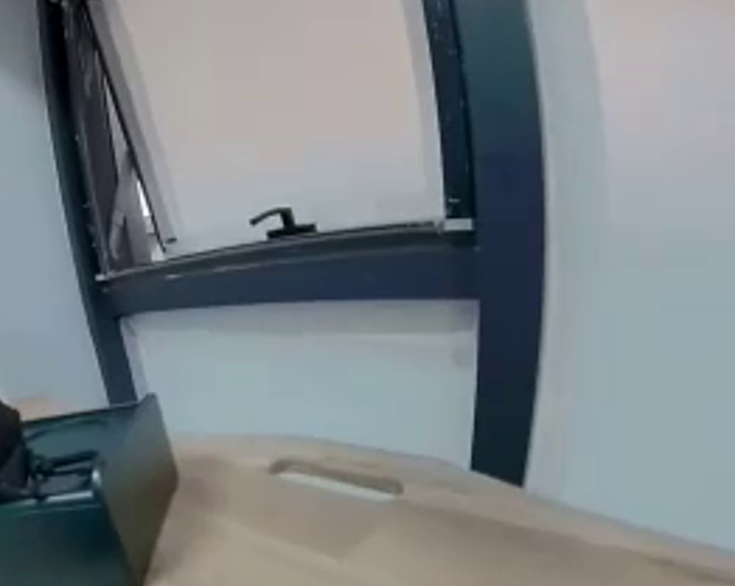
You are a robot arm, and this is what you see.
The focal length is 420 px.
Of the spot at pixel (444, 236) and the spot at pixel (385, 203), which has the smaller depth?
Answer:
spot at pixel (444, 236)
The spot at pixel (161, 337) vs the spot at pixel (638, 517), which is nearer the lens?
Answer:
spot at pixel (638, 517)
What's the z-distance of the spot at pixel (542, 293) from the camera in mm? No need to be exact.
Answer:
507
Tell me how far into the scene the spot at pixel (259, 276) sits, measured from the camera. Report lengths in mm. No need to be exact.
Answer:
718
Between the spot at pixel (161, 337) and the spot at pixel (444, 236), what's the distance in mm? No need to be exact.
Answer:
694
